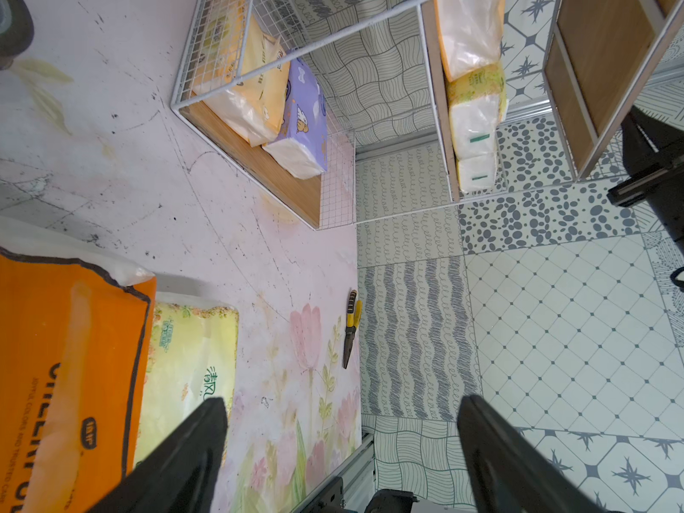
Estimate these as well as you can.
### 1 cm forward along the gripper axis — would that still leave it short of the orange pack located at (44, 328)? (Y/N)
Y.

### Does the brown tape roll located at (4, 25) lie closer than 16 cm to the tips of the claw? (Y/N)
N.

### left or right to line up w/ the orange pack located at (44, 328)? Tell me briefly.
To line up with the orange pack located at (44, 328), the gripper must shift left.

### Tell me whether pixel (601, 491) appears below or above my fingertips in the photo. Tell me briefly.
Pixel (601, 491) appears below the fingertips in the photo.

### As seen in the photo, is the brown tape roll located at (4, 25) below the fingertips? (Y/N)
N.

